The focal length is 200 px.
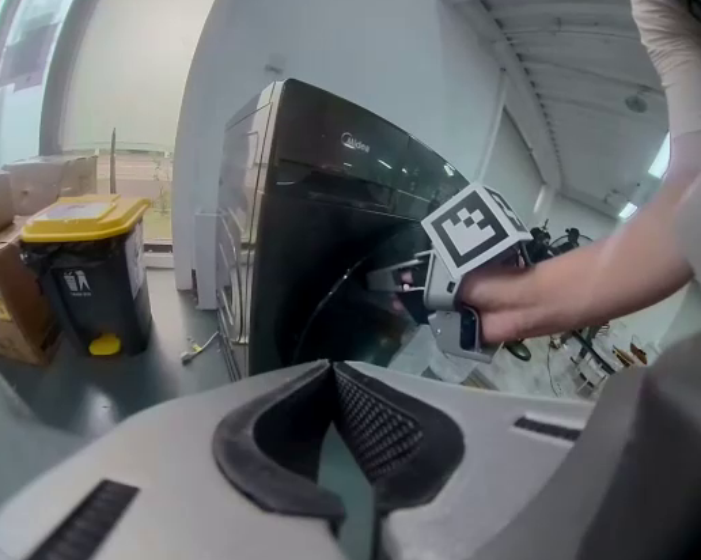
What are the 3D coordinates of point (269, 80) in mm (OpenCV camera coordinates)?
(-349, -901, 640)

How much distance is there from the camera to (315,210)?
0.26 metres

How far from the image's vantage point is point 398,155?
0.28 metres

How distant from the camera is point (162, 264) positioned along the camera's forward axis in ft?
3.20

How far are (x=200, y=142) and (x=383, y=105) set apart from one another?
99.2cm

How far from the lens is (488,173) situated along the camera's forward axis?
66.22 inches

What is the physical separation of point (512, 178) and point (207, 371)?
3.57 metres

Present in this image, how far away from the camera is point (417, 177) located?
32.3 centimetres

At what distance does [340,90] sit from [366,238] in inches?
39.65

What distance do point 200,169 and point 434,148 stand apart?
1.46m

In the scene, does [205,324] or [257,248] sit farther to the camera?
[205,324]

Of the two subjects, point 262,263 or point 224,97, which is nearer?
point 262,263

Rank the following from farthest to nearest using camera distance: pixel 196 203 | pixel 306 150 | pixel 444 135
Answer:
pixel 444 135
pixel 196 203
pixel 306 150

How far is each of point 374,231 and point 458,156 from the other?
5.309 ft

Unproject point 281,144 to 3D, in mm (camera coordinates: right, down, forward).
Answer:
(-75, -152, 193)

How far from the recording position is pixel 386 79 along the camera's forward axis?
84.6 centimetres

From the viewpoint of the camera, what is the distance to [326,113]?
0.641ft

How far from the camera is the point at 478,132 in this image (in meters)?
1.35

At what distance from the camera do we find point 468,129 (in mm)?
1284

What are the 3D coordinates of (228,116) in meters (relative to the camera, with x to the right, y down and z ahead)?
(-0.533, -0.730, 0.656)

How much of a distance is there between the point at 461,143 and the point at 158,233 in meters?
2.29

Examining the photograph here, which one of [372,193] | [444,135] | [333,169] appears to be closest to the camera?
[333,169]

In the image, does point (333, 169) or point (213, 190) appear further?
point (213, 190)
